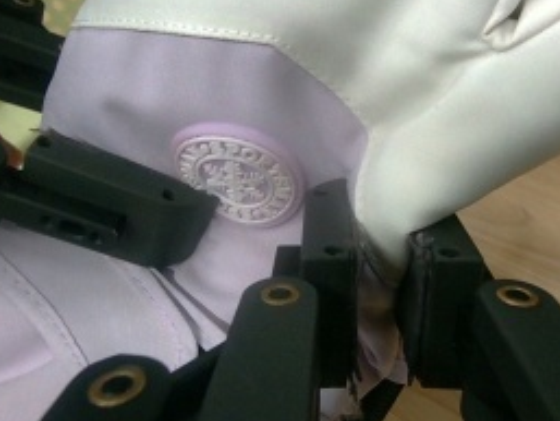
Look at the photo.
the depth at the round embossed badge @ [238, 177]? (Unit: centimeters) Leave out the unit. 9.6
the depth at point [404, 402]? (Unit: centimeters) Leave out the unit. 19.6
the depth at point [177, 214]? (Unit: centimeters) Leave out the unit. 9.0
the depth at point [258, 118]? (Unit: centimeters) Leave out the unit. 9.1
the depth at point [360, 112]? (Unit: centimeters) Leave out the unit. 8.7
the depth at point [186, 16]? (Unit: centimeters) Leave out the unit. 8.3
